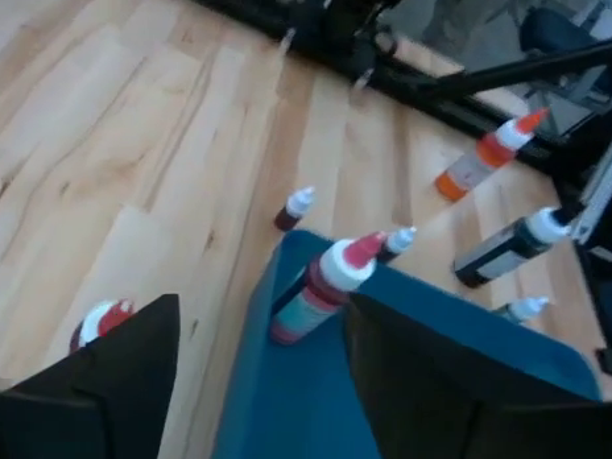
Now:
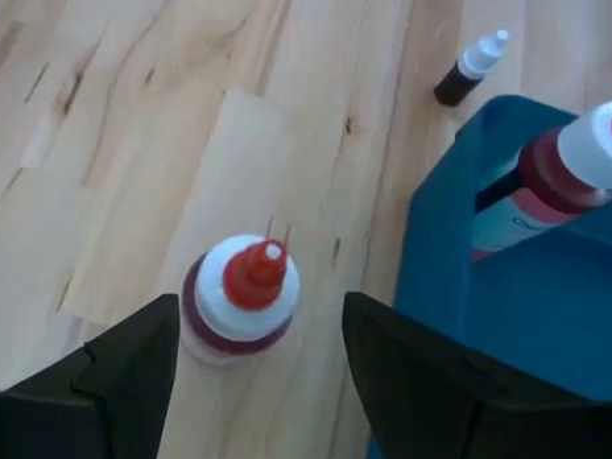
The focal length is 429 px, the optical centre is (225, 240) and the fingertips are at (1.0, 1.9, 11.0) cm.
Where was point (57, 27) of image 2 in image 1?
out of view
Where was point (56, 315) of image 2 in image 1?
out of view
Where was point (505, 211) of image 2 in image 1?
[301, 302]
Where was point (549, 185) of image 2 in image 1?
[318, 287]
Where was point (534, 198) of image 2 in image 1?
[313, 295]
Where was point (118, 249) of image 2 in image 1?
[19, 317]
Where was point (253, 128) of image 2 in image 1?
[140, 235]
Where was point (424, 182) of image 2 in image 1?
[258, 282]
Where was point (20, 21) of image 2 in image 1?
out of view
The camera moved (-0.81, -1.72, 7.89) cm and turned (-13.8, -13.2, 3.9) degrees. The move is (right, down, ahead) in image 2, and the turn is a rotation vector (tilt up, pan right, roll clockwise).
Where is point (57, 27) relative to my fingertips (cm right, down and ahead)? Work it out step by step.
Same point in image 1: out of view, so can't triangulate
Estimated depth: about 25.0 cm
Right of the camera: about -9.9 cm
Down from the camera: about -12.6 cm
Offset = (right, down, depth) - fingertips = (-9.9, -12.6, 25.0) - (1.0, 1.9, 11.0) = (-10.9, -14.5, 14.0) cm
Between the fingers? no
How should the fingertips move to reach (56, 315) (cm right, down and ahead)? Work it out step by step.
Same point in image 1: out of view, so can't triangulate
Estimated depth: about 19.6 cm
Right of the camera = (x - centre x) * depth / focal length = (56 - 225) * 19.6 / 429 = -7.7 cm
Down from the camera = (y - centre y) * depth / focal length = (315 - 240) * 19.6 / 429 = 3.4 cm
Offset = (right, down, depth) - fingertips = (-7.7, 3.4, 19.6) - (1.0, 1.9, 11.0) = (-8.7, 1.5, 8.6) cm
Between the fingers? no
